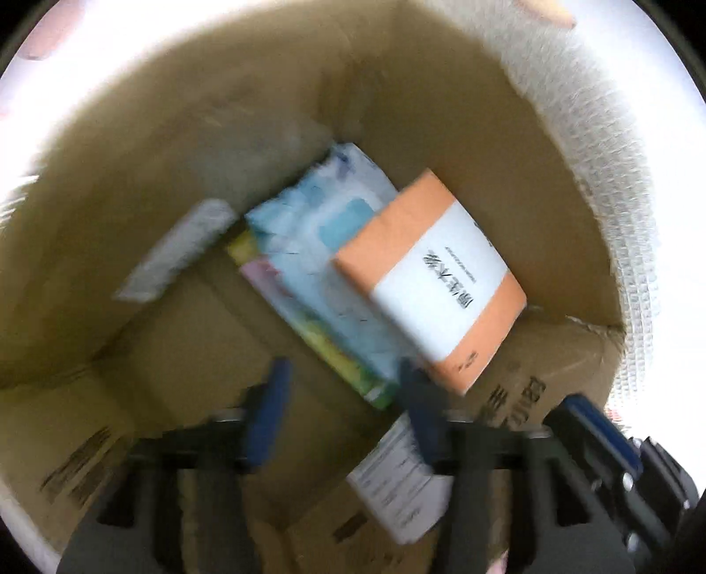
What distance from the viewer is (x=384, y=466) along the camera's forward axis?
0.155 meters

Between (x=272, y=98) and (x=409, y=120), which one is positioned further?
(x=409, y=120)

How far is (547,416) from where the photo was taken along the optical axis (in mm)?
109

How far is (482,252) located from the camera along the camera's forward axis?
0.149 meters

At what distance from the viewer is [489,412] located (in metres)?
0.140

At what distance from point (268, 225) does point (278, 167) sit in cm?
4.2

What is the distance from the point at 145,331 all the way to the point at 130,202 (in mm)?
135

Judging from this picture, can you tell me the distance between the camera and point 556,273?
13.8 cm

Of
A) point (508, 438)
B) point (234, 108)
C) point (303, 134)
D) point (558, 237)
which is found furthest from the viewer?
point (303, 134)

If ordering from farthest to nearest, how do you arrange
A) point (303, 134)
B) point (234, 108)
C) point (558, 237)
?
point (303, 134)
point (558, 237)
point (234, 108)

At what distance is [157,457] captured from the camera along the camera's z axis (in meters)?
0.054

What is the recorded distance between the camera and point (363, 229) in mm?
133

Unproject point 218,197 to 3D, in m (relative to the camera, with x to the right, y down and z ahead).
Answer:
(-0.078, -0.059, 0.142)

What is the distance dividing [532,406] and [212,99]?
22.5 cm

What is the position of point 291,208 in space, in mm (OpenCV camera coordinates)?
(-36, -54, 162)

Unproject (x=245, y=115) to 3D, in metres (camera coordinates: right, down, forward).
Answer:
(-0.052, -0.089, 0.107)

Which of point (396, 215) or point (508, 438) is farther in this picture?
point (396, 215)

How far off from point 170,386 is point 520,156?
0.974 ft

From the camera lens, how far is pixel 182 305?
0.629 ft

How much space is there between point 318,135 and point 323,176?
3.1 centimetres

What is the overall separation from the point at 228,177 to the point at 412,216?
0.107 m

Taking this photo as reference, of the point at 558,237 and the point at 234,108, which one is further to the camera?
the point at 558,237

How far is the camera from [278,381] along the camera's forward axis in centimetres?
9.7
